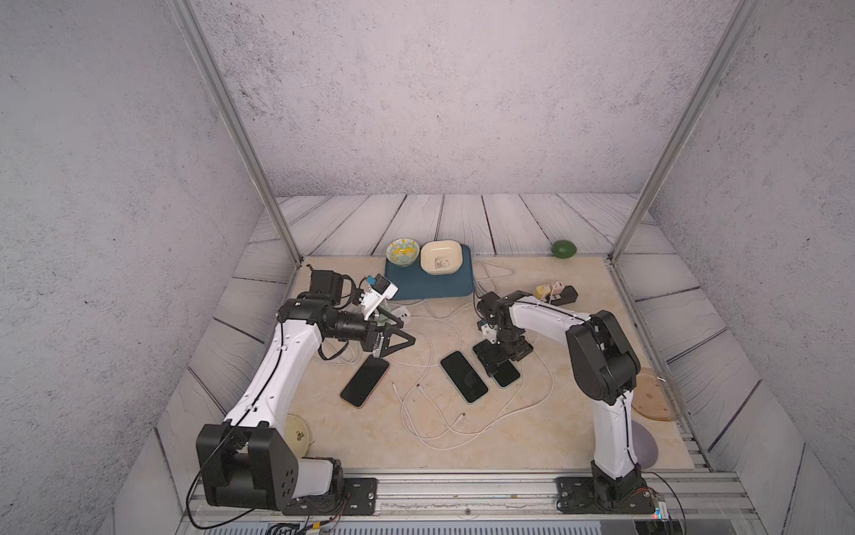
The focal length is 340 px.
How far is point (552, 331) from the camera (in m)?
0.63
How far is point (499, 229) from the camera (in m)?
1.19
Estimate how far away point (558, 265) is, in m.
1.22
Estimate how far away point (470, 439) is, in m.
0.83
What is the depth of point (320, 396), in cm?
90.1
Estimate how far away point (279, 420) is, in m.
0.44
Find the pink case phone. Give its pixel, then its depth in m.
(358, 389), 0.908 m
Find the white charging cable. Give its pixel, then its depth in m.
(410, 410), 0.873 m
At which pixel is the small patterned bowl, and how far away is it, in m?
(400, 252), 1.211 m
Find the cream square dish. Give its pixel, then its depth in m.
(438, 257), 1.194 m
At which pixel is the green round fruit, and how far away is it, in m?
(562, 248), 1.203 m
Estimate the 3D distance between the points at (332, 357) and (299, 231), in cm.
67.9
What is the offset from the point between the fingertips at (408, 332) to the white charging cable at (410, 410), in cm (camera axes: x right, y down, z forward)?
-0.7, 22.5, 14.4
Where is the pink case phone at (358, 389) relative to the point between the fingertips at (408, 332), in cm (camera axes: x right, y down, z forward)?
-15.0, 18.1, 17.9
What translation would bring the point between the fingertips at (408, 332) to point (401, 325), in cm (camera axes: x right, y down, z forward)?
-1.9, -0.9, 4.2
